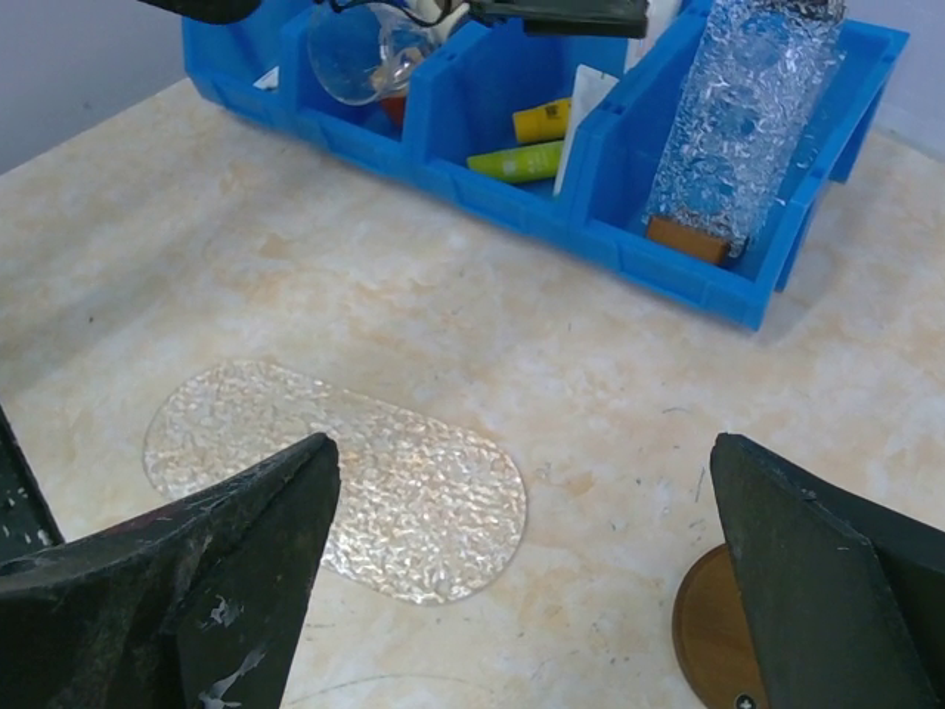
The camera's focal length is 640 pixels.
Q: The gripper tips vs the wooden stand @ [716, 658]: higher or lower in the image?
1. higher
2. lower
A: 1
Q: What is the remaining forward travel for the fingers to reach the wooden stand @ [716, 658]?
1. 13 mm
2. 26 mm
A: 1
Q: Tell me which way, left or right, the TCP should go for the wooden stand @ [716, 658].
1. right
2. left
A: 1
